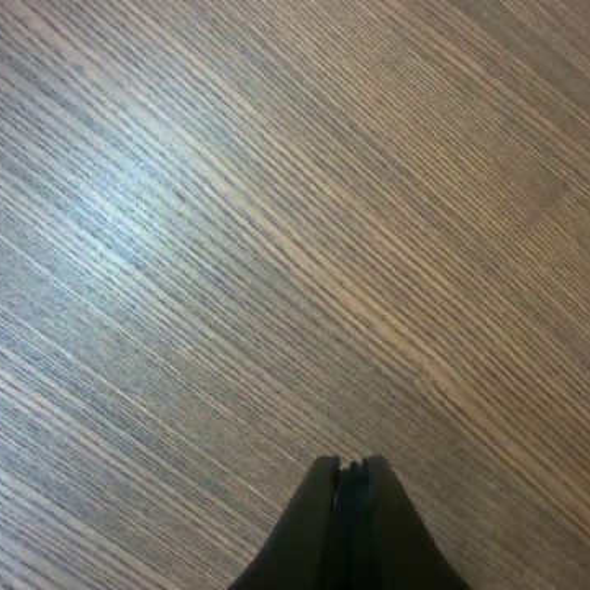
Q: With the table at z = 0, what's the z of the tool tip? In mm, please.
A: 80 mm
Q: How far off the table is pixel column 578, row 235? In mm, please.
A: 0 mm
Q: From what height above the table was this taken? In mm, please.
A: 177 mm
